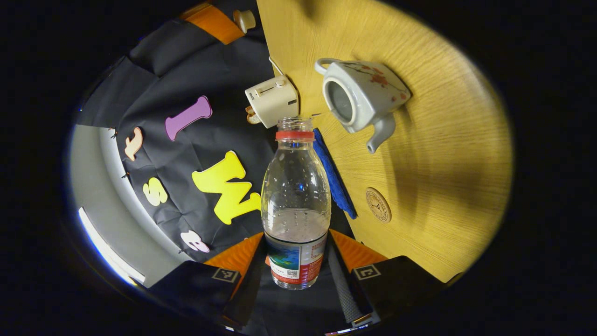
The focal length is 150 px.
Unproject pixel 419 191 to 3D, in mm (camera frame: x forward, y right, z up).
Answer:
(156, 172, -33)

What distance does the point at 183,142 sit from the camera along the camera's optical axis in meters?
0.627

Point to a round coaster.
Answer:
(378, 205)

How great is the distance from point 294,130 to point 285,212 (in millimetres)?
68

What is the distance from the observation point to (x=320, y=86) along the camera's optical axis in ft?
0.917

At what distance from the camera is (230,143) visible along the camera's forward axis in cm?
63.1

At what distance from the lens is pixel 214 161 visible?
642 mm

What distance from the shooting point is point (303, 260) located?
103 mm

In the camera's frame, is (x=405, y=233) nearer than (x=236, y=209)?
Yes

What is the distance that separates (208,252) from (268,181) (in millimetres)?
1080

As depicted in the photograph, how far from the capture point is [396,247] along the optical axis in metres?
0.269

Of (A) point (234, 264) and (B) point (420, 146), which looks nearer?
(A) point (234, 264)

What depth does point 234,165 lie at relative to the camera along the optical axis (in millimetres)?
641

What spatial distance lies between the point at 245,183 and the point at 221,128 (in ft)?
1.039

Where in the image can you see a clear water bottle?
(295, 196)

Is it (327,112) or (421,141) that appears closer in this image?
(421,141)

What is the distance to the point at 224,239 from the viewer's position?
71.7cm

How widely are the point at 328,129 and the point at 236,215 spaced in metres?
0.619

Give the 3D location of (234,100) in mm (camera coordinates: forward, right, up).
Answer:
(624, -316, 400)

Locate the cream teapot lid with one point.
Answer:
(244, 20)
